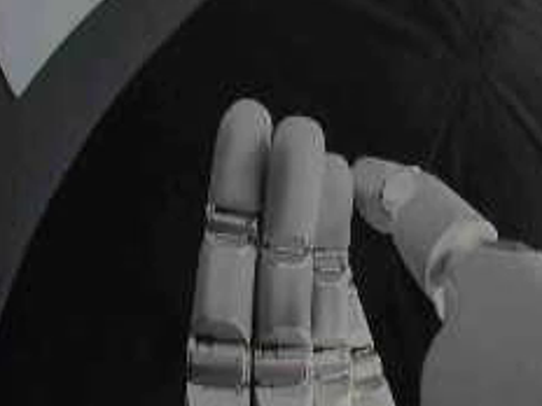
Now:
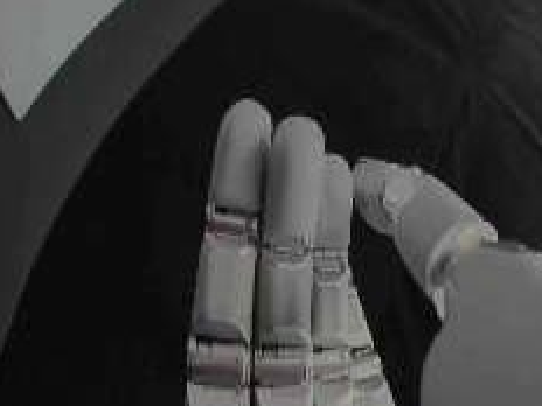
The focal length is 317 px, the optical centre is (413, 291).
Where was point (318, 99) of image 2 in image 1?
[318, 95]
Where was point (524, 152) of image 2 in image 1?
[524, 149]
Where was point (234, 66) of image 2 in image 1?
[231, 58]
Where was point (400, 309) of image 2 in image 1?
[398, 306]
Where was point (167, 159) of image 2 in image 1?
[162, 152]
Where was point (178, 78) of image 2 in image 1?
[174, 69]
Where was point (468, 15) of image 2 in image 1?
[469, 9]
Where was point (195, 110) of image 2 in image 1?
[191, 103]
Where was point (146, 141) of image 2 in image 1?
[140, 133]
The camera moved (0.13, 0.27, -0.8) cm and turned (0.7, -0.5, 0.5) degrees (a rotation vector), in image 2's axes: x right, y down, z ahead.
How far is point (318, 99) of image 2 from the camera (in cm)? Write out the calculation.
Match in image 1: (318, 95)
Lens distortion: too large to triangulate
Depth by eye ≈ 58.3 cm
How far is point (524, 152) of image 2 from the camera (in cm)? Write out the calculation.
Match in image 1: (524, 149)
Lens distortion: too large to triangulate
Depth by eye ≈ 92.3 cm
